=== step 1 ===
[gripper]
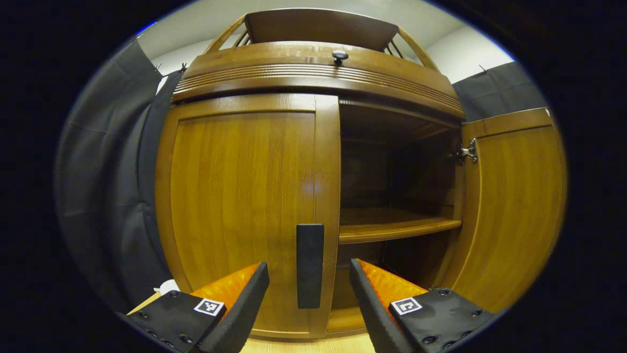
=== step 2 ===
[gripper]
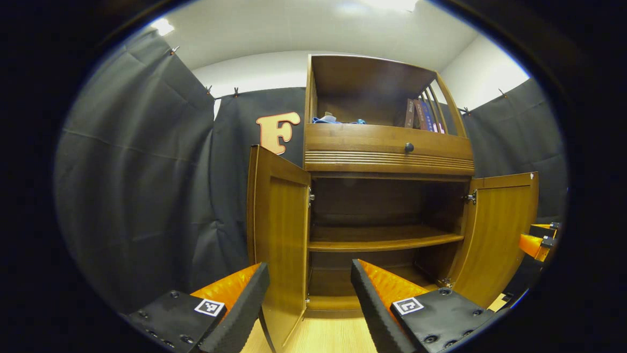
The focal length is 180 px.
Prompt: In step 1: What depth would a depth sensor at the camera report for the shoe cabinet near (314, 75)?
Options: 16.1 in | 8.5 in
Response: 8.5 in

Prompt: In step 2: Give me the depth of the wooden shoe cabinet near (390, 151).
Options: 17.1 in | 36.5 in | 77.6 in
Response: 17.1 in

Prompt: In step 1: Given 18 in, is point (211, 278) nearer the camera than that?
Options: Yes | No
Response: Yes

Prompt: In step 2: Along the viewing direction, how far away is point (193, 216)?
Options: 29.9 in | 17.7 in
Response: 29.9 in

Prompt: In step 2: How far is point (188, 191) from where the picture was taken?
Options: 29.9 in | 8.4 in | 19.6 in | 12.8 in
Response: 29.9 in

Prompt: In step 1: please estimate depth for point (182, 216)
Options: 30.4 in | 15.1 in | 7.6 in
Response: 7.6 in

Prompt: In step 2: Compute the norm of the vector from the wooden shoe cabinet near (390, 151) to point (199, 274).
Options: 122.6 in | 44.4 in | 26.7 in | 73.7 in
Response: 44.4 in

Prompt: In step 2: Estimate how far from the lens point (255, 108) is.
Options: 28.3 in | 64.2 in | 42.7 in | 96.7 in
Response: 42.7 in

